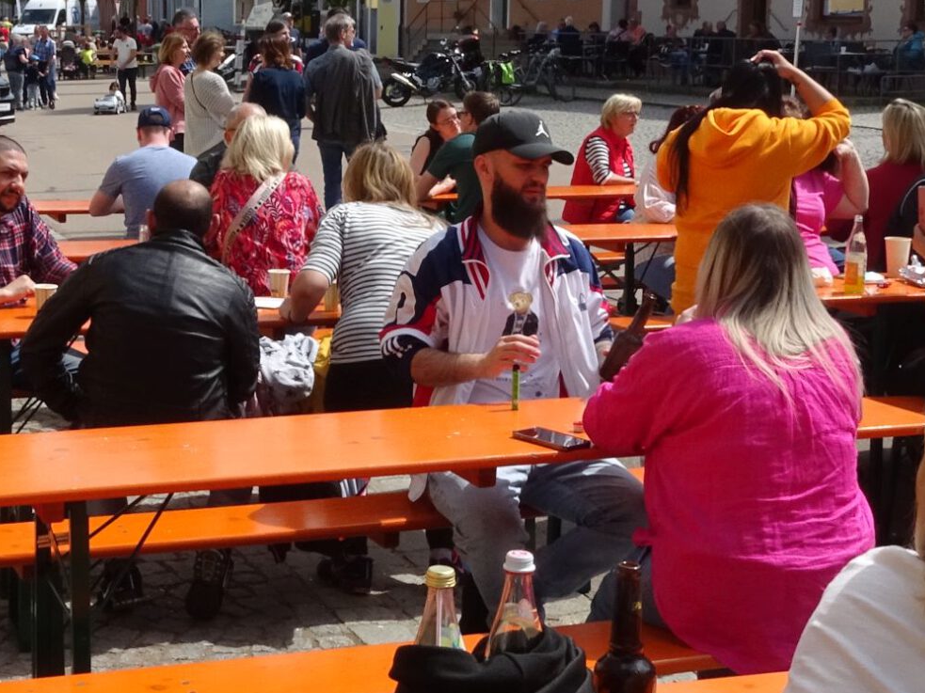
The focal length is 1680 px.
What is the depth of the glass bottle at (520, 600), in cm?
247.9
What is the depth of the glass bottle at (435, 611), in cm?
247.7
